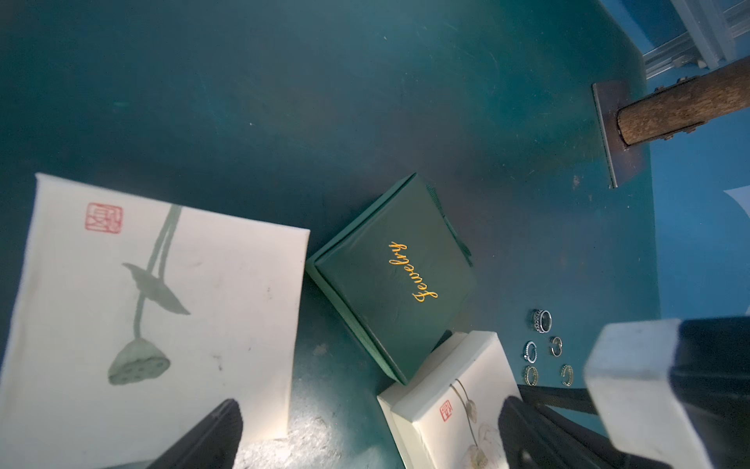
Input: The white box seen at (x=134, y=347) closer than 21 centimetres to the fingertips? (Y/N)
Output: Y.
